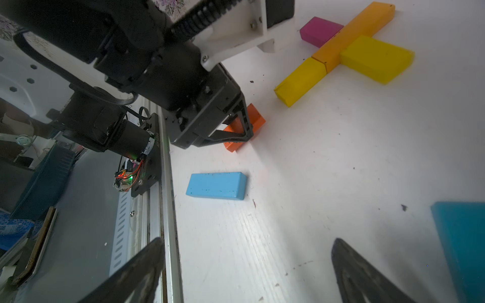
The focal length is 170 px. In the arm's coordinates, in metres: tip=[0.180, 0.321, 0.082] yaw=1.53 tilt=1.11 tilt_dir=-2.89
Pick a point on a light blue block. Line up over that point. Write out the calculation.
Light blue block: at (216, 185)
Spot straight below the gripper: (287, 254)
Error right in the picture ≈ -0.077 m
Error up in the picture ≈ 0.071 m
Picture right, in the arm's axes = (cos(yaw), sin(yaw)) = (cos(1.53), sin(1.53)) = (0.041, 0.999)
Picture up, in the arm's axes = (-sin(yaw), cos(yaw)) = (-0.999, 0.041)
Move = error right × picture right + error up × picture up = -0.077 × (0.041, 0.999) + 0.071 × (-0.999, 0.041) = (-0.074, -0.074) m
Goal = tip + move = (0.180, 0.321) + (-0.074, -0.074) = (0.106, 0.247) m
Distance to move = √((-0.074)² + (-0.074)²) = 0.105 m
Already lined up (within 0.02 m)? 0.105 ≥ 0.02, so no
